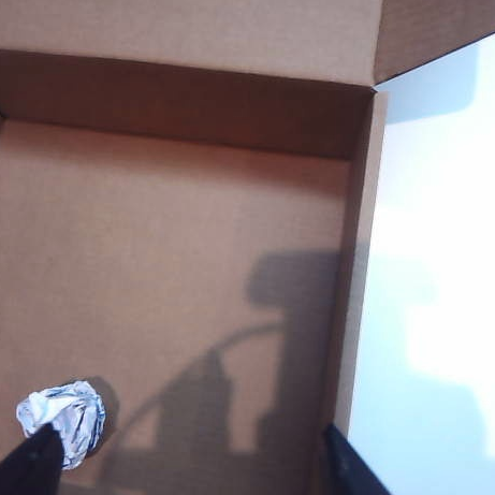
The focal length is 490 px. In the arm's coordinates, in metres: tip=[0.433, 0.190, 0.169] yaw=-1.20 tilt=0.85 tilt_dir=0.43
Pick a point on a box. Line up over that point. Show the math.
Box: pixel (133, 179)
Where the gripper would land: (241, 421)
Error right in the image ≈ -0.058 m
Error up in the image ≈ 0.117 m
Image right, in the arm's axes = (cos(yaw), sin(yaw)) = (cos(-1.20), sin(-1.20)) = (0.362, -0.932)
Image up, in the arm's axes = (-sin(yaw), cos(yaw)) = (0.932, 0.362)
Move = error right × image right + error up × image up = -0.058 × (0.362, -0.932) + 0.117 × (0.932, 0.362) = (0.088, 0.096) m
Target = tip + move = (0.433, 0.190) + (0.088, 0.096) = (0.521, 0.286) m
Length of the move = √(0.088² + 0.096²) = 0.130 m
Already lined up (within 0.02 m)? 0.130 ≥ 0.02, so no
